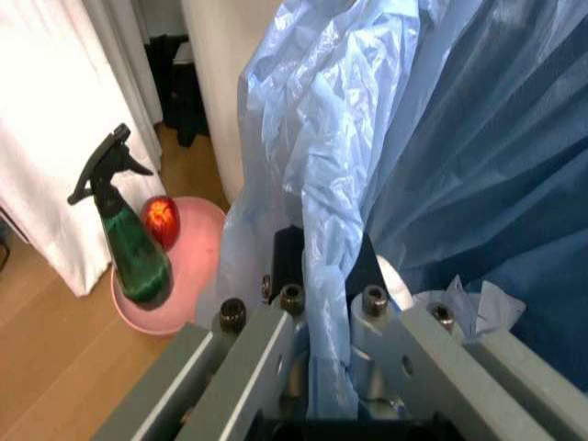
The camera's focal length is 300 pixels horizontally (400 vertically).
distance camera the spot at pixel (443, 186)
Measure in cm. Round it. 22 cm.
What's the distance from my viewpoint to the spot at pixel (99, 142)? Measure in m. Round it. 0.44 m.
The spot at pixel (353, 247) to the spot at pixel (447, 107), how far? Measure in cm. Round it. 13 cm.
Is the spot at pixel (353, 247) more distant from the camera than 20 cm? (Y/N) N.
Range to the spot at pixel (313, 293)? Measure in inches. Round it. 4 in.
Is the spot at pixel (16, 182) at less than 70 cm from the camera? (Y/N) Y.
